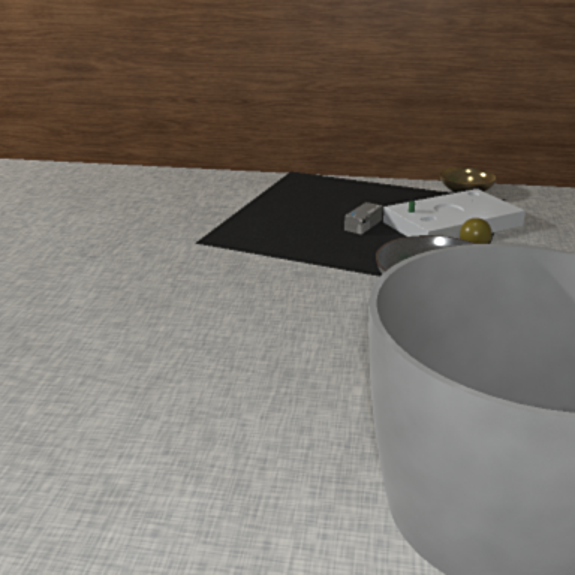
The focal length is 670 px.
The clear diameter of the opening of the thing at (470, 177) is 3.5 inches.
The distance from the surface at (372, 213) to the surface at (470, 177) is 10.7 inches.
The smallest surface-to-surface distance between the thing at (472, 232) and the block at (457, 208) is 0.3 inches.
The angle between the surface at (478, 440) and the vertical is 4°.
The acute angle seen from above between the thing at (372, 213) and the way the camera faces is 34°.
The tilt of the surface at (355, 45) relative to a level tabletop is 90°.
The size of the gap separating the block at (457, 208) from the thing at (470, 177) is 0.4 inches.
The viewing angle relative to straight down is 62°.
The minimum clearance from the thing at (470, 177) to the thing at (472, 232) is 6.6 inches.
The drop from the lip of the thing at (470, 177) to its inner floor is 0.8 inches.
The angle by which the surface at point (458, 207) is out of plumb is 86°.
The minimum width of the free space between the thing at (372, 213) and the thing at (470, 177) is 6.3 inches.
